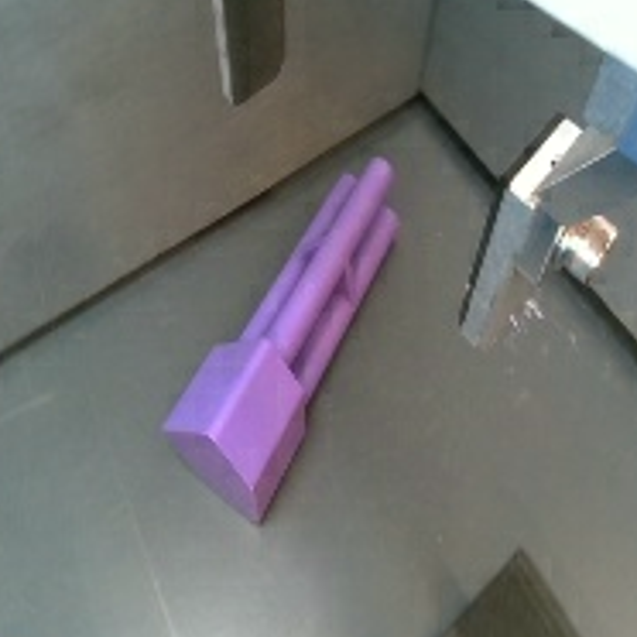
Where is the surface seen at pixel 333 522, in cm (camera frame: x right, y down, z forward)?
(0.7, 7.1, 25.4)

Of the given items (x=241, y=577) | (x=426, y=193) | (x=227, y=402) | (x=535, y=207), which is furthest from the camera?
(x=426, y=193)

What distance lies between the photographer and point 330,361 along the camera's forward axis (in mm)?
288

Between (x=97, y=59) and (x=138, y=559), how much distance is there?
192 mm

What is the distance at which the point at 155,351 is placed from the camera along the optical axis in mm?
292

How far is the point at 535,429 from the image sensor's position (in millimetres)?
271

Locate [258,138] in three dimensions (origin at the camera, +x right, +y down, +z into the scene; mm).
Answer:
(-36, -81, 320)

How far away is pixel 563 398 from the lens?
0.910 ft

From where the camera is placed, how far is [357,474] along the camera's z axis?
0.263m

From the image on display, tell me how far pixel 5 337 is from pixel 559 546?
0.946ft

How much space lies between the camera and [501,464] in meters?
0.264

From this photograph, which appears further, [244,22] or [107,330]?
[107,330]

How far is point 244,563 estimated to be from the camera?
24.7 centimetres

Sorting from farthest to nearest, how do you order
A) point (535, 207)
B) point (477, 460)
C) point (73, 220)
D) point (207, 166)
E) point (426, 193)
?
point (426, 193) > point (207, 166) > point (73, 220) > point (477, 460) > point (535, 207)

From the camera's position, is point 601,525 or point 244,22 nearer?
point 244,22

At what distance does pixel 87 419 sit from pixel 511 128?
270 millimetres

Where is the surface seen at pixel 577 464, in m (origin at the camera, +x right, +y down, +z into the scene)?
(0.127, 0.053, 0.263)

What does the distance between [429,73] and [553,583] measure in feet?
0.795

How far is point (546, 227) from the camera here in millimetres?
105

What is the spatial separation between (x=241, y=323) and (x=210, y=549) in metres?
0.092

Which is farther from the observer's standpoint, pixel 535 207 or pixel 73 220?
pixel 73 220

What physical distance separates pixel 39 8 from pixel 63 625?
0.223 metres

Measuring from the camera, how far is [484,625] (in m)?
0.219
